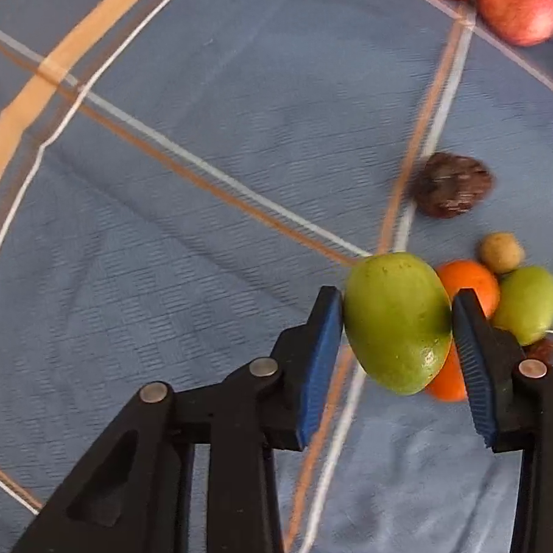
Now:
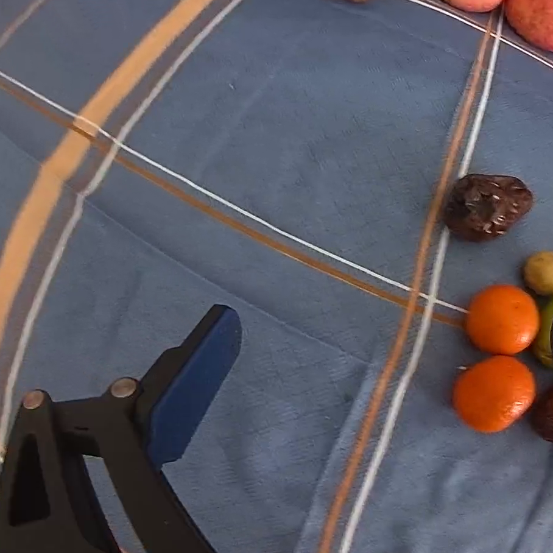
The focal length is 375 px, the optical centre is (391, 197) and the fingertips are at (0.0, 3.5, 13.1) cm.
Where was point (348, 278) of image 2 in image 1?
[317, 246]
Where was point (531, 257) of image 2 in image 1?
[490, 236]
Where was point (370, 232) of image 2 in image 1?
[339, 201]
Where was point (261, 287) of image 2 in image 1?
[231, 250]
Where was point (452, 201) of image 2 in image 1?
[418, 177]
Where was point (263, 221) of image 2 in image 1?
[235, 183]
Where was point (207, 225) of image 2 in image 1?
[177, 184]
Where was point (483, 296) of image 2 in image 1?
[446, 270]
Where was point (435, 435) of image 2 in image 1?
[397, 403]
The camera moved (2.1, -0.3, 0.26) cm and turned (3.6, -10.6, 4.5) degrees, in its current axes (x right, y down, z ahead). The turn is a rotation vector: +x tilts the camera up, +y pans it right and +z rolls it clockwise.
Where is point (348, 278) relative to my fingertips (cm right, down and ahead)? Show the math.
Same point in image 1: (317, 246)
Lens distortion: small
With the camera's turn undone = (317, 246) rotated by (-3.6, 10.6, -4.5) degrees = (392, 272)
Shift in x = 392 - 348 = 44 px
Pixels from centre = 392 - 391 = 1 px
Depth = (focal length * move right - pixels from centre * move ahead) / shift = (375 * 2.1 - 1 * 0.26) / 44 = (787.5 - 0.26) / 44 = 787.24 / 44 = 17.9 cm
Right of the camera = (x - centre x) * depth / focal length = (348 - 391) * 17.9 / 375 = -2.1 cm
Down from the camera = (y - centre y) * depth / focal length = (278 - 197) * 17.9 / 375 = 3.9 cm
From the fingertips = (right, down, depth) - fingertips = (-2.1, 3.9, 17.9) - (0.0, 3.5, 13.1) = (-2.1, 0.4, 4.8) cm
Between the fingers? no
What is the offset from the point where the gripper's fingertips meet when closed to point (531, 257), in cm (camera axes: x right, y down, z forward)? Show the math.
Same point in image 1: (490, 236)
Lens distortion: too large to triangulate
Depth ≈ 19.8 cm
Right of the camera ≈ 7.9 cm
Down from the camera ≈ 3.4 cm
From the fingertips = (right, down, depth) - fingertips = (7.9, 3.4, 19.8) - (0.0, 3.5, 13.1) = (7.9, -0.1, 6.7) cm
Between the fingers? no
